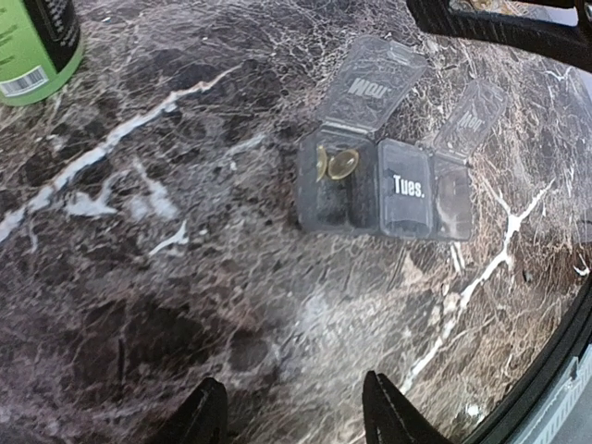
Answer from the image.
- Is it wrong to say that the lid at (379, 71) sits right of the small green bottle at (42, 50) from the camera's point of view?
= no
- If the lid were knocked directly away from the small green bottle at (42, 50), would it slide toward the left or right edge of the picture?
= right
